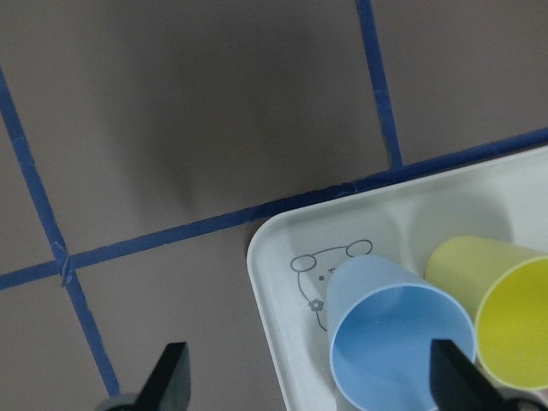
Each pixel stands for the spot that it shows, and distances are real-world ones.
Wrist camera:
| point (79, 57) / point (432, 204) distance | 24.8 cm |
| point (432, 204) camera distance | 27.2 cm |
| point (79, 57) depth estimate | 24.4 cm |
| range to point (486, 128) | 27.0 cm |
| point (159, 36) distance to camera | 24.6 cm |
| Distance (point (486, 128), point (132, 314)) | 27.6 cm |
| depth to point (481, 32) | 25.9 cm |
